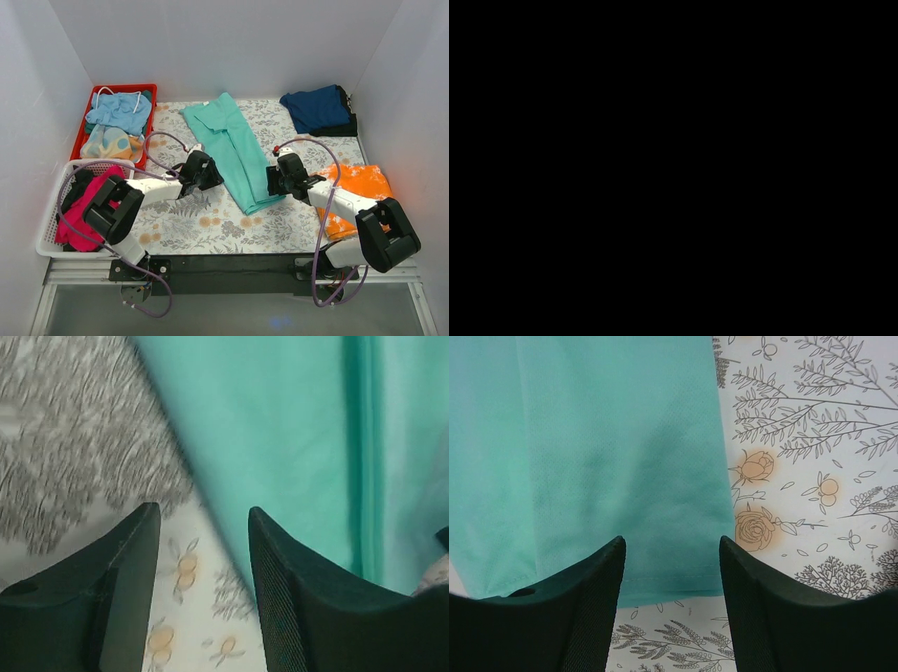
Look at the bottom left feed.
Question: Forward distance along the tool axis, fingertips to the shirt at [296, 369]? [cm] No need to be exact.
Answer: That'd be 7 cm.

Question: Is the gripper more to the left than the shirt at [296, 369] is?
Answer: Yes

